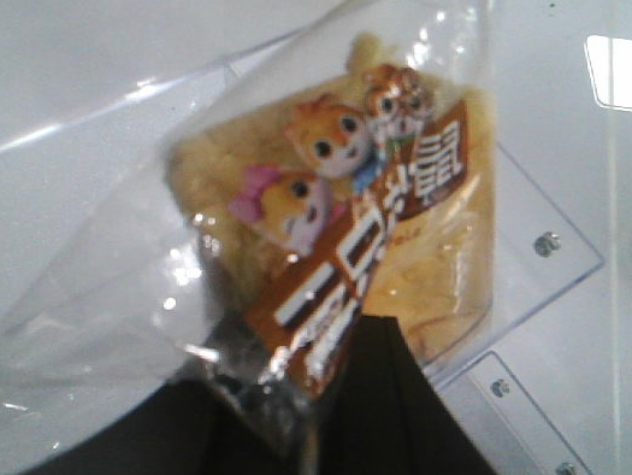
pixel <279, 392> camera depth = 0.086 m
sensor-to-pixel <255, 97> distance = 0.369 m
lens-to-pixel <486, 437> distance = 0.296 m
